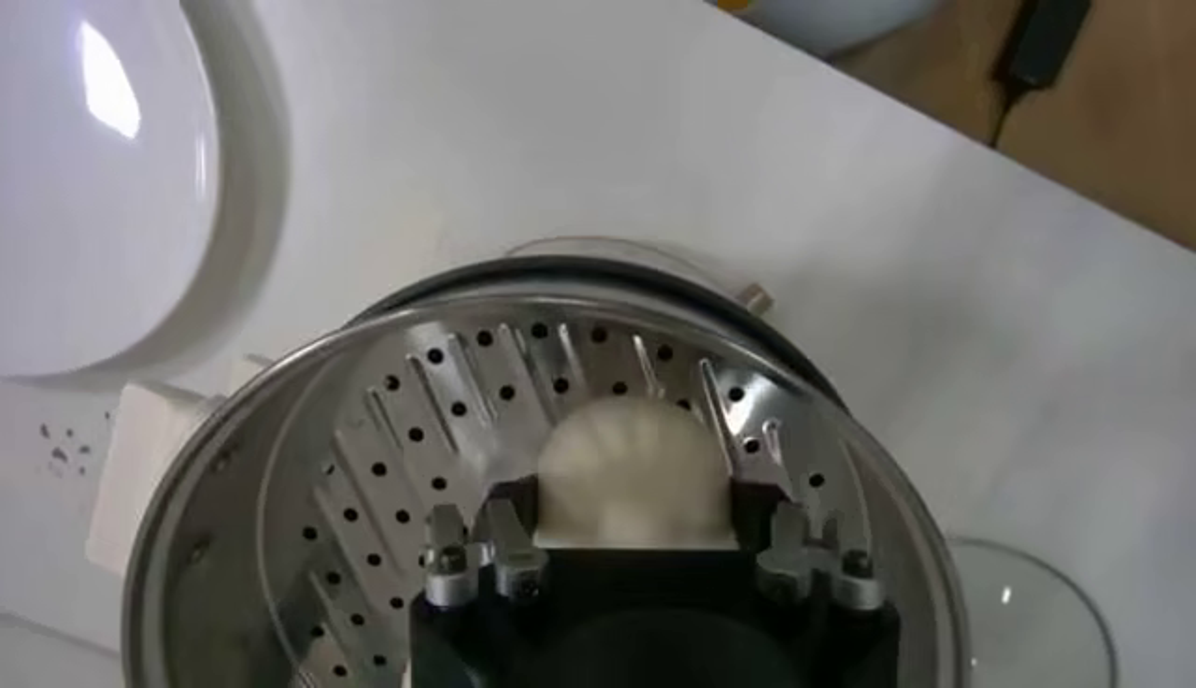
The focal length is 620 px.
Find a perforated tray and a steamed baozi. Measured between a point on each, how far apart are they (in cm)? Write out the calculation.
Perforated tray: pixel (384, 451), depth ≈ 27.3 cm
Steamed baozi: pixel (634, 468), depth ≈ 23.2 cm
Gap across the image ≈ 10.9 cm
Depth gap = 27.3 - 23.2 = 4.1 cm
Distance = √(gap across the image² + depth gap²) = √(10.9² + 4.1²) = 11.6 cm
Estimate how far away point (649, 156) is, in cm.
37.1
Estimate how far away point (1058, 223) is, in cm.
37.3
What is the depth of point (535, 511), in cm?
23.1
